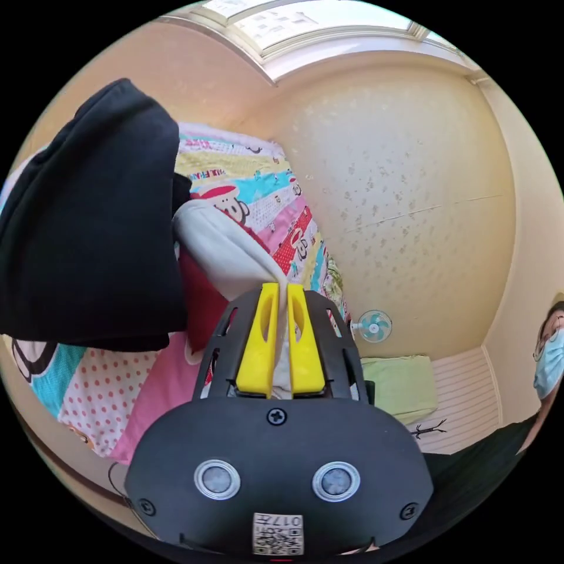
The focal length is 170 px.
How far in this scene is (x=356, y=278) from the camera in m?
1.68

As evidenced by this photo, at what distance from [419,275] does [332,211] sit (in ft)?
3.74

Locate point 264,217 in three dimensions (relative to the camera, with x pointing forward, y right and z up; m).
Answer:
(0.684, -0.083, 0.307)

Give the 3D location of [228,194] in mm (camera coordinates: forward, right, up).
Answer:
(494, -189, 318)

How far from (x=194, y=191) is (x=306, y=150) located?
1.20m

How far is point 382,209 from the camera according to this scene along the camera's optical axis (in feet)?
3.91

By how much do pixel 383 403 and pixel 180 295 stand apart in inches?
111.70

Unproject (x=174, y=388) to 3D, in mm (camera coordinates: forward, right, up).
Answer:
(242, -210, -193)

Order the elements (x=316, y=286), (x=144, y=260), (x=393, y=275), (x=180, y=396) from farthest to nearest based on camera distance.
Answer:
(x=393, y=275), (x=316, y=286), (x=180, y=396), (x=144, y=260)

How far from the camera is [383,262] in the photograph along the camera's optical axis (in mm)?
1474

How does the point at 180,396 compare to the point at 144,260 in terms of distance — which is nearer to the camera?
the point at 144,260

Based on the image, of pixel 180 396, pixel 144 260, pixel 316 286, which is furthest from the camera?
pixel 316 286

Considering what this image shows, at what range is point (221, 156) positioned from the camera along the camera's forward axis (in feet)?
1.55

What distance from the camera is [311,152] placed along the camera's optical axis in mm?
1091

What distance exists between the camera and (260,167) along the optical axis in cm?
74.5

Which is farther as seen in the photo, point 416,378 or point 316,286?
point 416,378

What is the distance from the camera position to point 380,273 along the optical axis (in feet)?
5.08

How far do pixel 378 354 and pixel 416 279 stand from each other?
154.1 cm

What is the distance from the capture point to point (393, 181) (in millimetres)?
1018

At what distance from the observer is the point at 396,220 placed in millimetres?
1199

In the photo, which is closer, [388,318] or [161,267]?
[161,267]

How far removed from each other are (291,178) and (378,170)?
72.4 cm

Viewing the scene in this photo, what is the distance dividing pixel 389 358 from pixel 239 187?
3073mm
